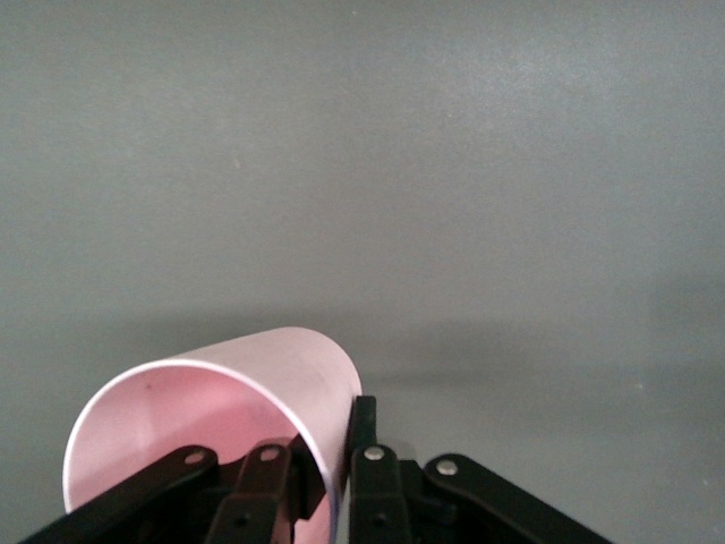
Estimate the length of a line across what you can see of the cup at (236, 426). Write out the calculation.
Real size ≈ 7.8 cm
Edges: (86, 405), (344, 442)
Size in the image = √((344 - 86)² + (442 - 405)²) = 261 px
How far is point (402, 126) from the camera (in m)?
0.280
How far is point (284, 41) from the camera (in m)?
0.275
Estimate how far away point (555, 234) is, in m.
0.286
